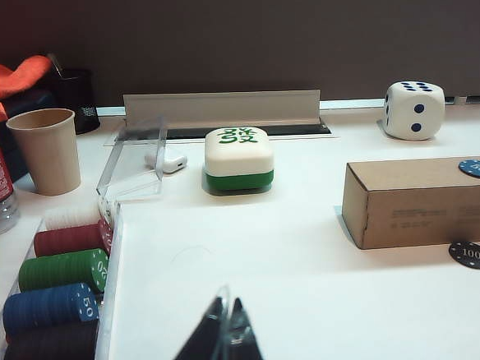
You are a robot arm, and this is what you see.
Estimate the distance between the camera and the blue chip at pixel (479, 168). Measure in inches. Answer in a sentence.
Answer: The camera is 15.0 inches from the blue chip at pixel (479, 168).
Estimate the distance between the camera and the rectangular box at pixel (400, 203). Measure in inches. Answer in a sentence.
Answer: The camera is 14.1 inches from the rectangular box at pixel (400, 203).
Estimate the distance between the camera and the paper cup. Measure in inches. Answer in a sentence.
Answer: The camera is 17.2 inches from the paper cup.
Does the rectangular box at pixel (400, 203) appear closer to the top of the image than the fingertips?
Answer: Yes.
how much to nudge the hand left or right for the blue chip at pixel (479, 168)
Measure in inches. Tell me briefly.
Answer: Roughly 9.0 inches to the right.
